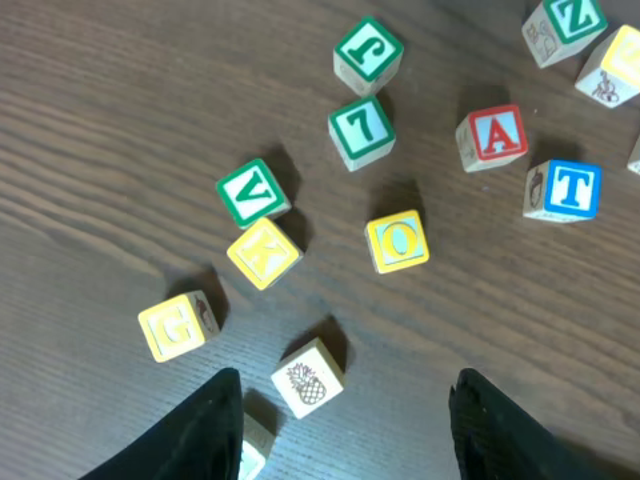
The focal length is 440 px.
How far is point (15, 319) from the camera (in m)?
0.27
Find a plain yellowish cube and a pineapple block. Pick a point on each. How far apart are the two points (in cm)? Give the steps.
Plain yellowish cube: pixel (178, 322), depth ≈ 24.0 cm
Pineapple block: pixel (308, 374), depth ≈ 23.8 cm
Difference in the image plane ≈ 7.8 cm
Depth difference = 24.0 - 23.8 = 0.2 cm
Straight-line distance = √(difference in the image plane² + depth difference²) = √(7.8² + 0.2²) = 7.8 cm
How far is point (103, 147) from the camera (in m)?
0.28
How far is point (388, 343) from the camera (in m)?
0.27
